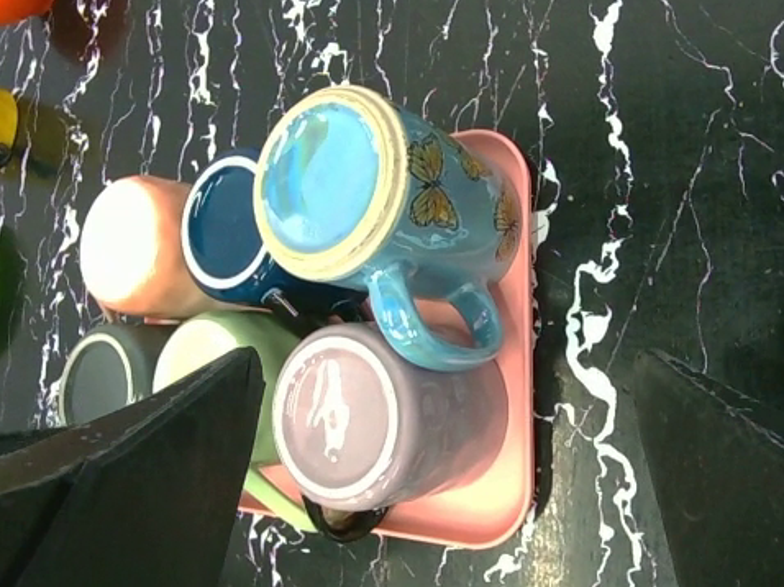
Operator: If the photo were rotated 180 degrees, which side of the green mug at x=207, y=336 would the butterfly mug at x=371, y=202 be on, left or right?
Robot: Left.
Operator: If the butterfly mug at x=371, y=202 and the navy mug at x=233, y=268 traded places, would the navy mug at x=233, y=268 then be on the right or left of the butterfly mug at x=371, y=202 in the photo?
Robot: Right.
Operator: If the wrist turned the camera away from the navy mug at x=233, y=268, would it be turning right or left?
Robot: Right.
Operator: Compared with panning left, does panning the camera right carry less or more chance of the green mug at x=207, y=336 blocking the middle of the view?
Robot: Less.
